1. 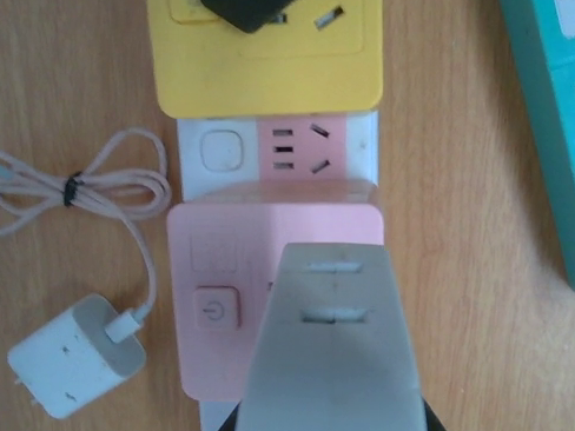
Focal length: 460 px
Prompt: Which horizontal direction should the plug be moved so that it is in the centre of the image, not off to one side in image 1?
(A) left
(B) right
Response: (B) right

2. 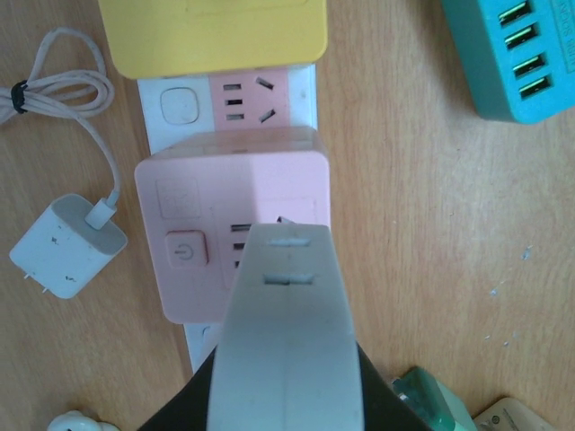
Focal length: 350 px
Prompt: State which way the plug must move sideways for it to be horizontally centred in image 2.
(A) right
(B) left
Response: (A) right

